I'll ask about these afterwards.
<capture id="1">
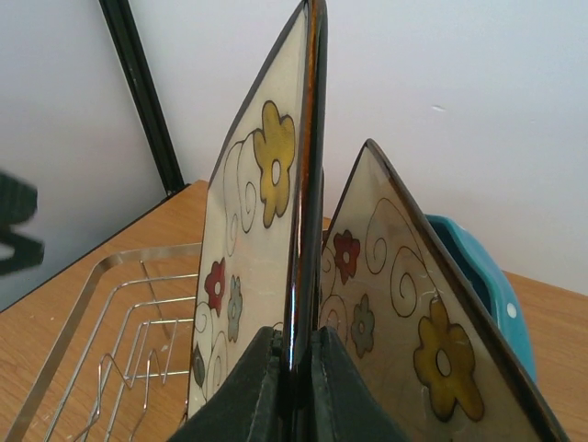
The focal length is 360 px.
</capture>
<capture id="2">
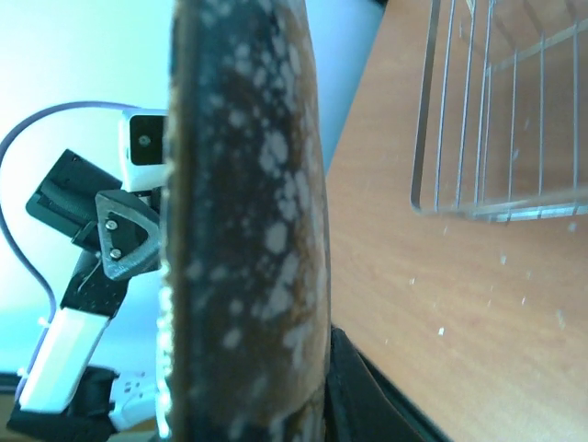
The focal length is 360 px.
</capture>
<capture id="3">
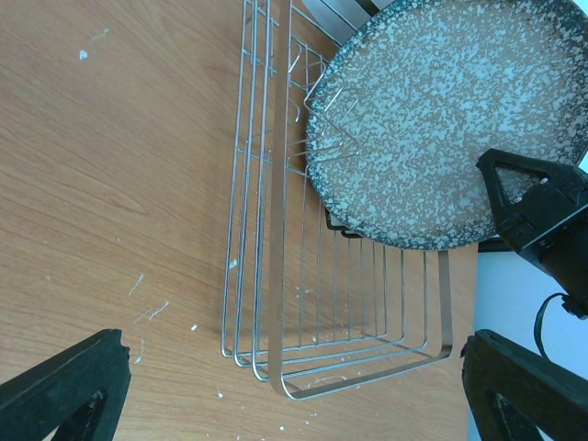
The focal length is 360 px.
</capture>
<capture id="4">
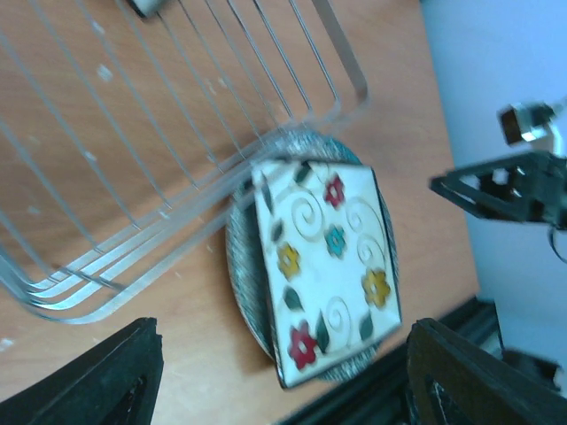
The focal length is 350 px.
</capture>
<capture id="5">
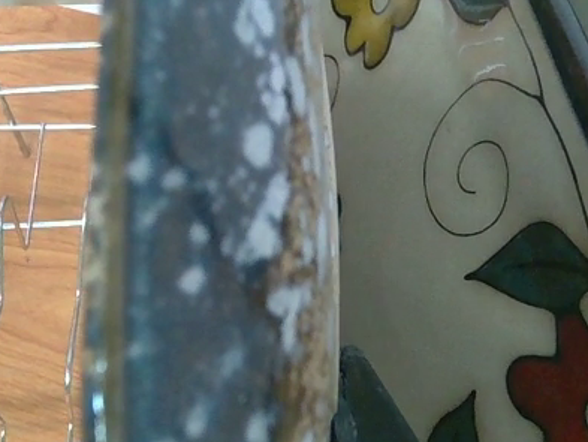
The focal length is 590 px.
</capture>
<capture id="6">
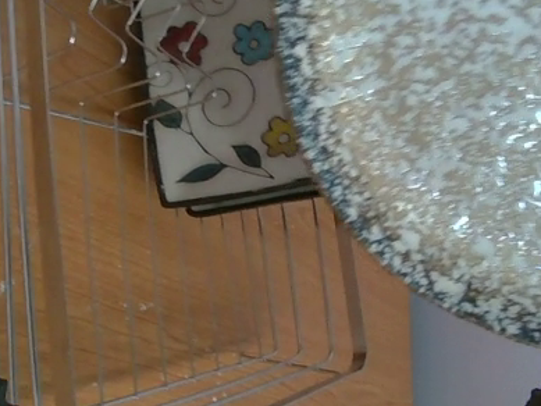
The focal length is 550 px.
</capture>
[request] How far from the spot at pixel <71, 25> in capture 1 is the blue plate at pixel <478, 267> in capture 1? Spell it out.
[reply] five hundred ninety-three millimetres
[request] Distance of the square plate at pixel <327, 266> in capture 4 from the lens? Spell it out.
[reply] three hundred seventy-seven millimetres
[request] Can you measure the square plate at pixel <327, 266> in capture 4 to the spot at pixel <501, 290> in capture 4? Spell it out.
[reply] five hundred fifty-seven millimetres
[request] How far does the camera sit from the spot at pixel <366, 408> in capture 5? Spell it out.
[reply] seventy-three millimetres
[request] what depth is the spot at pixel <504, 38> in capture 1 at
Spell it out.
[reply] three hundred nine millimetres
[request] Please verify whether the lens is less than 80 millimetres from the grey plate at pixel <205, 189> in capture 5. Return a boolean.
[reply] true
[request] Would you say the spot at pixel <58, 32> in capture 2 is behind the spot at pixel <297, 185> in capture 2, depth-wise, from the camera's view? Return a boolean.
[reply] true
